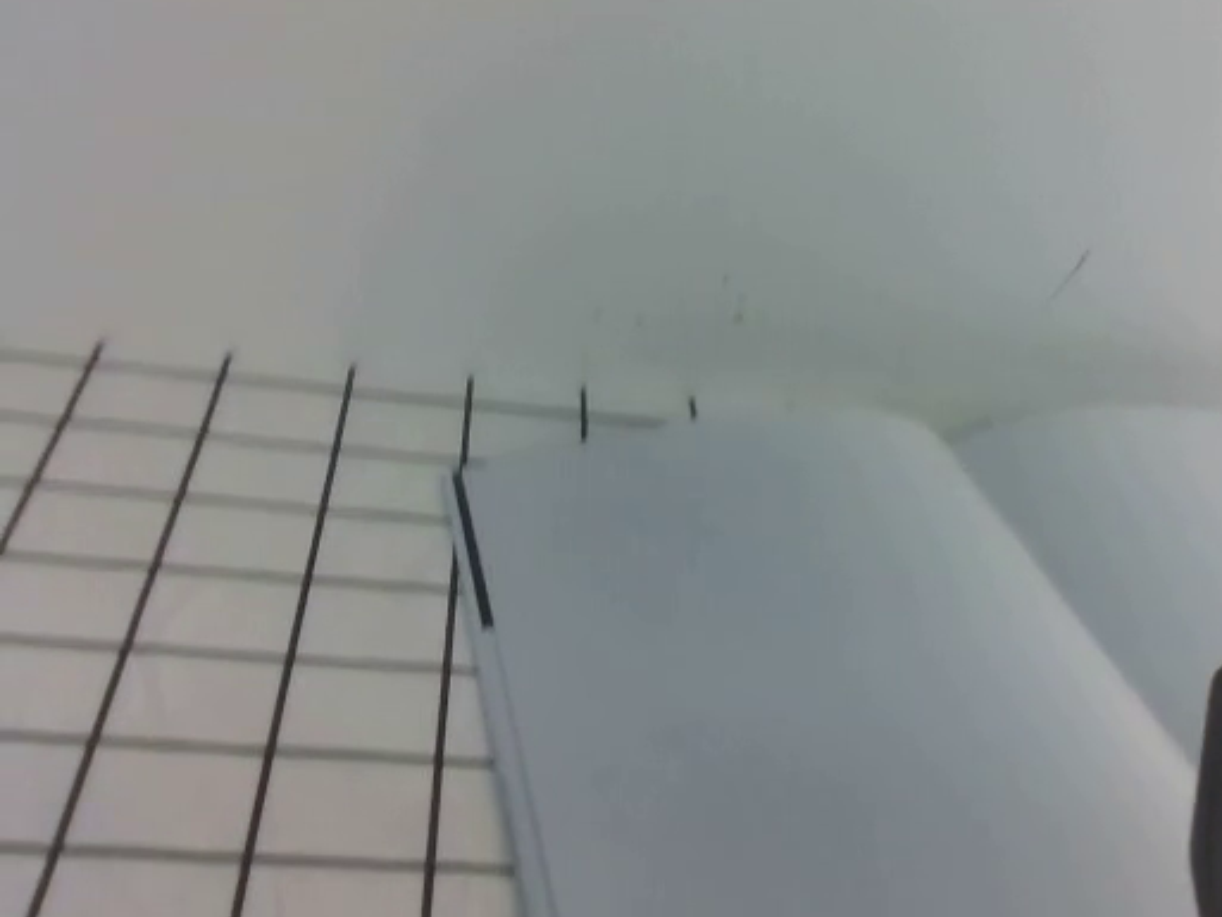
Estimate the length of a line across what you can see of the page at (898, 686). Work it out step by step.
Real size ≈ 23.6 cm
Endpoints: (483, 695), (1124, 682)
Size in pixels = √((1124 − 483)² + (695 − 682)²) = 641 px
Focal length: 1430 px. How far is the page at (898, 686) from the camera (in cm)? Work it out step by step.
Distance = focal length × real size ÷ size in pixels = 1430 × 23.6 ÷ 641 = 52.6 cm
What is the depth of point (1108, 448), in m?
0.679
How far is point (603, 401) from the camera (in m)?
0.689
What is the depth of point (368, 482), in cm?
60.4
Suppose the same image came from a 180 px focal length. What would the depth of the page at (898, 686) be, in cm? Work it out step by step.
Distance = focal length × real size ÷ size in pixels = 180 × 23.6 ÷ 641 = 6.6 cm
